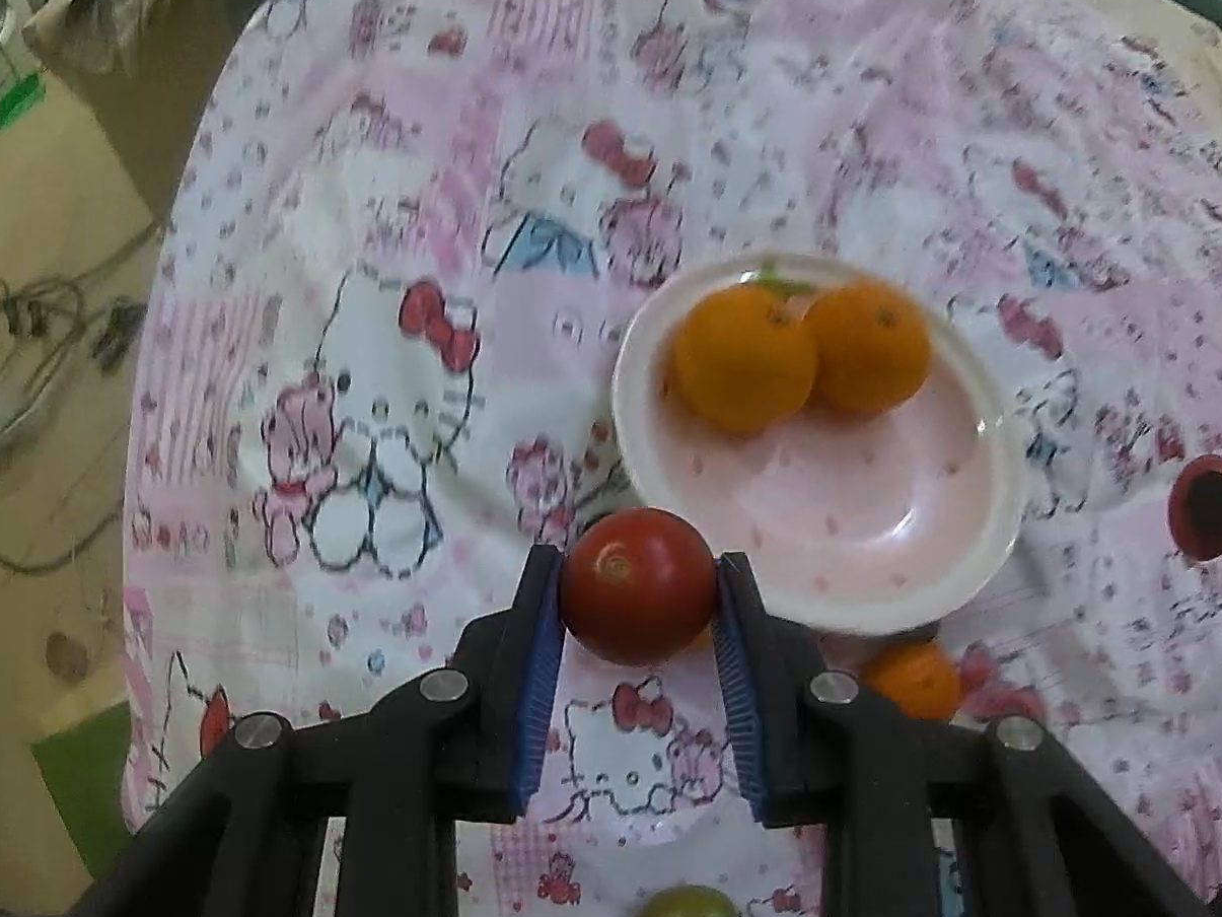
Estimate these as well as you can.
(1) What's the grasp width for the cherry tomato at pixel [640, 576]?
Solution: 1.1in
(2) Work out how far the plate is from the camera's viewpoint.
Solution: 10.3in
